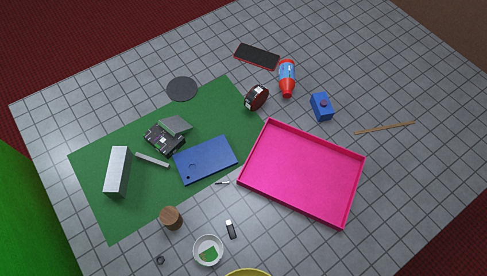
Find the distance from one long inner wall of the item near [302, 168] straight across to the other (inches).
8.5 inches

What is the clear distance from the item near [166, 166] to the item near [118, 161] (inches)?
0.4 inches

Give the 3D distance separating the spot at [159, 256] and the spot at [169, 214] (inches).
4.4 inches

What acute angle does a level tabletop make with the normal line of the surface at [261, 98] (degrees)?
1 degree

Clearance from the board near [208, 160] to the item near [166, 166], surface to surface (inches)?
0.6 inches

